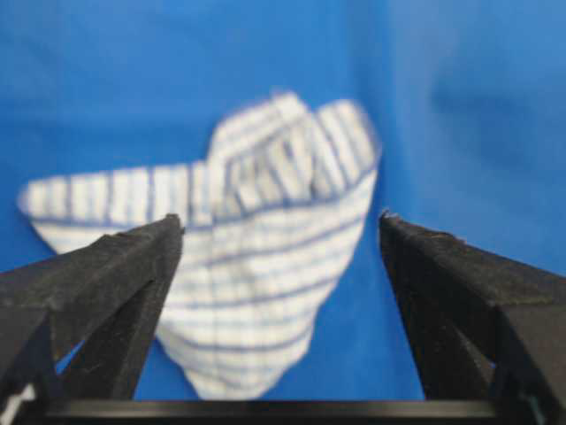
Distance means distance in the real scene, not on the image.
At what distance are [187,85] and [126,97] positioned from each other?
4.6cm

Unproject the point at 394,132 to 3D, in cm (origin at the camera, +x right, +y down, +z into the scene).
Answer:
(9.0, -5.6, 41.3)

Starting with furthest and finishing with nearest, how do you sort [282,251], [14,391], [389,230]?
[282,251]
[389,230]
[14,391]

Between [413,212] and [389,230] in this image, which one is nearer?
[389,230]

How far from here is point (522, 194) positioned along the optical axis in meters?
0.396

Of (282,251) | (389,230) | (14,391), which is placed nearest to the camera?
(14,391)

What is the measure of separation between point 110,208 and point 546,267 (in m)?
0.298

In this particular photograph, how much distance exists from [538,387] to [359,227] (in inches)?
11.85

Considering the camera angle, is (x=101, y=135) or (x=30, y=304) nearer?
(x=30, y=304)

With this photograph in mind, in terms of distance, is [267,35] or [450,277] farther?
[267,35]

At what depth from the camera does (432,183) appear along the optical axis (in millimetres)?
398

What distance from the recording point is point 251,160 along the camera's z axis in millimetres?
400

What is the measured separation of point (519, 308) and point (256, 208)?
299 mm

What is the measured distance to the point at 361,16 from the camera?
45.2 centimetres

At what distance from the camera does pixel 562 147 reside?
410 mm

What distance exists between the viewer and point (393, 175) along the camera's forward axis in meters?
0.400

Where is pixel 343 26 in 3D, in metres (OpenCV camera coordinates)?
(0.056, -0.145, 0.448)

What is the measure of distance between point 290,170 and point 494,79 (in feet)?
0.585

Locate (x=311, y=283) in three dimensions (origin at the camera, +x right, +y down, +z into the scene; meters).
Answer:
(0.025, 0.049, 0.366)

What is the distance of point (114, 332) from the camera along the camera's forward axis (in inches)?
5.30

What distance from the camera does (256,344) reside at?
0.347 metres

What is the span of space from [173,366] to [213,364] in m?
0.033

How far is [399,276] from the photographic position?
146mm
